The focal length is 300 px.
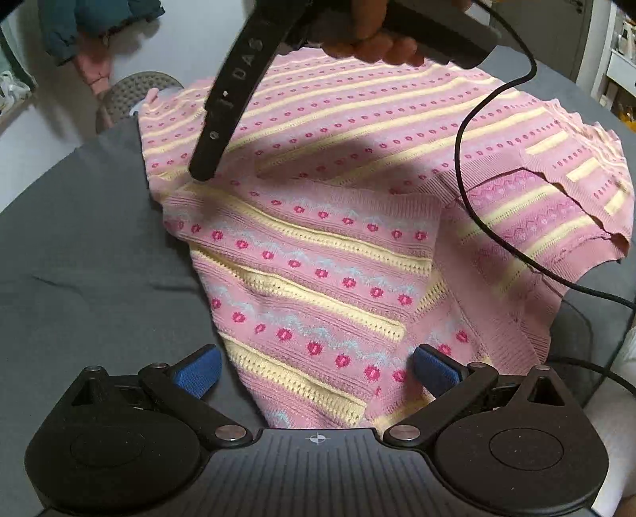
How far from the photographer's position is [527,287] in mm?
181

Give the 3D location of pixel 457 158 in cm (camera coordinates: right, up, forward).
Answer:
(14.0, 11.7, 25.1)

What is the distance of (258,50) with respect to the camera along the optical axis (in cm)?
12.4

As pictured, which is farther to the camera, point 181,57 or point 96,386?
point 181,57

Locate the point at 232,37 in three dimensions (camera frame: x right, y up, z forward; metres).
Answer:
(-0.413, 1.216, 1.096)

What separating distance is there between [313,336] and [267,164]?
0.540ft

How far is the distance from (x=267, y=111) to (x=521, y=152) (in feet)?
0.99

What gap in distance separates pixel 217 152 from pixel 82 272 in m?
0.18

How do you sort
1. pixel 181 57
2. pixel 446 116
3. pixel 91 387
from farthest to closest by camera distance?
pixel 181 57, pixel 446 116, pixel 91 387

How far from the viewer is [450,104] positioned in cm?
30.8

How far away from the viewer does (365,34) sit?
133mm

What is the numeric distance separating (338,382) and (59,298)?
0.26m

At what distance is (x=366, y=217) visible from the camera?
21.1 cm

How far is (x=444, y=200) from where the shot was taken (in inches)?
8.84

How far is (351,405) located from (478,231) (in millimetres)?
165

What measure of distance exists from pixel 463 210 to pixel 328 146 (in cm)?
13.7

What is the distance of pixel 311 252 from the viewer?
200 millimetres

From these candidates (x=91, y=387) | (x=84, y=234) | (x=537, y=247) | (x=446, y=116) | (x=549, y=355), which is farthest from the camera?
(x=446, y=116)

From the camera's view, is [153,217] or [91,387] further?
[153,217]

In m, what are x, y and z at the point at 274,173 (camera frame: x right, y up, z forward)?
(-0.035, 0.091, 0.246)

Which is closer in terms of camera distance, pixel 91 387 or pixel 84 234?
pixel 91 387

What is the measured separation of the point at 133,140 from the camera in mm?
327

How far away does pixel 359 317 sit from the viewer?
0.573 ft
